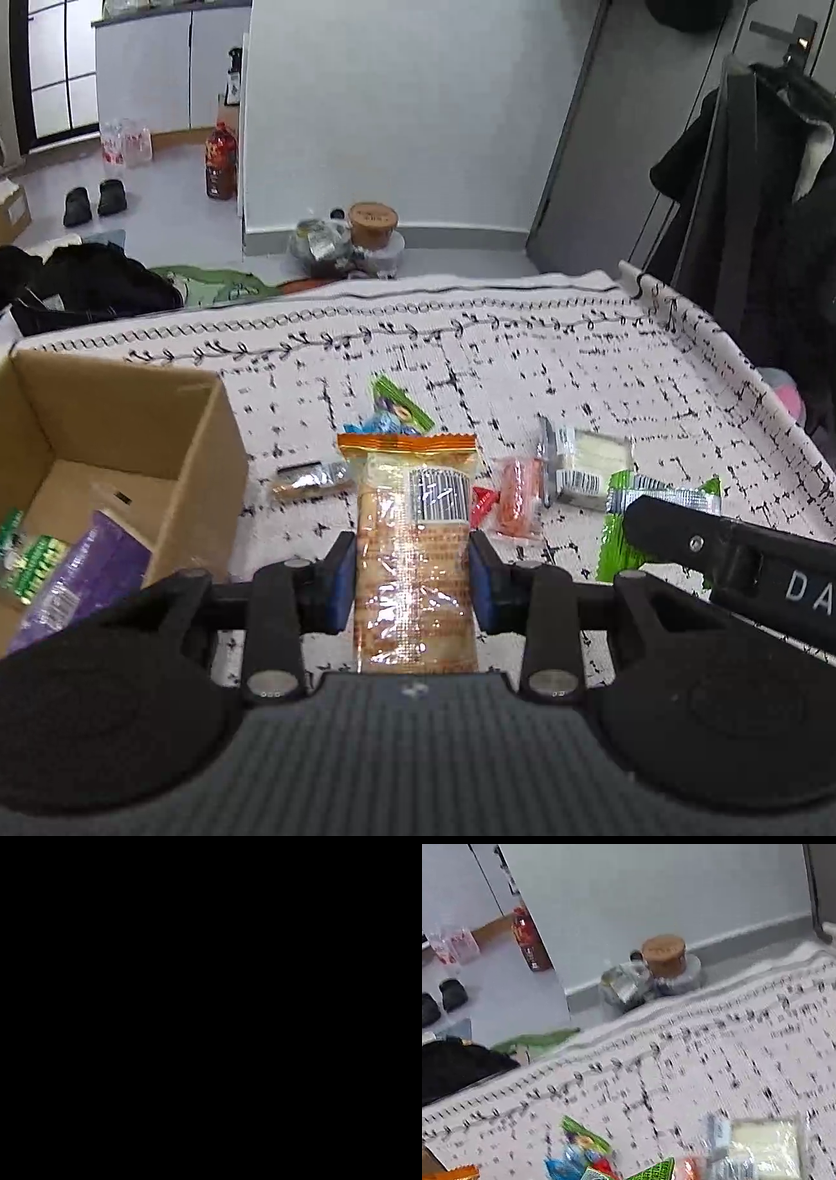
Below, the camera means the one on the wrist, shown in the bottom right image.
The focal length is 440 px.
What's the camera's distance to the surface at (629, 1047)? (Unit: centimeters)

46.3

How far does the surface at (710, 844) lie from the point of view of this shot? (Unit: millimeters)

1326

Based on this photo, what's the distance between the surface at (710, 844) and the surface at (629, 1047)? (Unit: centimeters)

107.3

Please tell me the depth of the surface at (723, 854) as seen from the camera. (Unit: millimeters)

1347

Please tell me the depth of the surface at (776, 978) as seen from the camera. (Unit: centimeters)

47.2

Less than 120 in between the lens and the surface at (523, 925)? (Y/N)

Y

